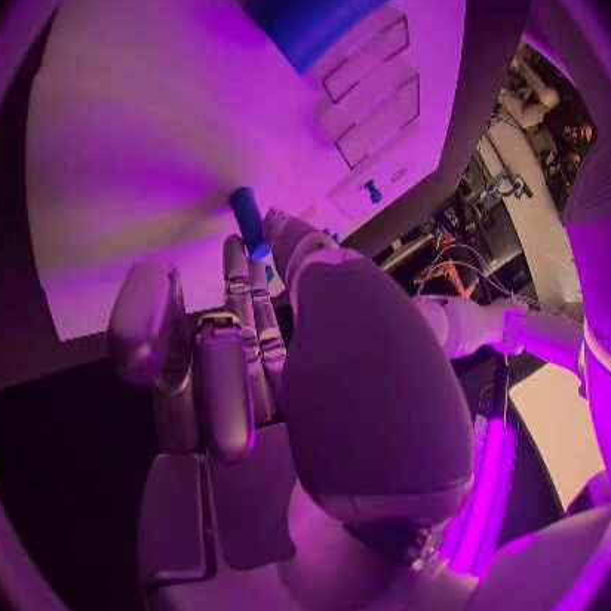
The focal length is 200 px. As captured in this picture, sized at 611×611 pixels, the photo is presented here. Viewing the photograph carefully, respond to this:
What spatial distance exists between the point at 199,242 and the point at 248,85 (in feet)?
0.359

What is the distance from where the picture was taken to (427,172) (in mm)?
268

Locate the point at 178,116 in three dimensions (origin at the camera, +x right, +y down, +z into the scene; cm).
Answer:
(-6.0, -7.1, 6.6)

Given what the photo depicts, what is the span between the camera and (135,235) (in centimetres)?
10.0

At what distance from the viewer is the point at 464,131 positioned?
193mm

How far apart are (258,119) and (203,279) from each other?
0.158m

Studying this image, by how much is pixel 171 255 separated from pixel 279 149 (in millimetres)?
109

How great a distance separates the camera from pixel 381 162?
0.175m

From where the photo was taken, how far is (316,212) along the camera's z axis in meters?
0.216

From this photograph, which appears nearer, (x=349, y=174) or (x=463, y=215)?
(x=349, y=174)

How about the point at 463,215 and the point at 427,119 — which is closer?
the point at 427,119

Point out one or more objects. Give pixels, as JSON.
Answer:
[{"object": "board", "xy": [150, 126]}]

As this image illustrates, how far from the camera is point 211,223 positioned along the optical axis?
142mm

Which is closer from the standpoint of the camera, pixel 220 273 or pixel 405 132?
pixel 405 132

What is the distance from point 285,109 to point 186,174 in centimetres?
6.5

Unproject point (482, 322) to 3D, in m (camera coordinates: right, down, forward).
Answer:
(0.405, 0.033, 0.350)

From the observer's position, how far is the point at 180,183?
0.097 meters

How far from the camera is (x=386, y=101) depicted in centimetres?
9.6
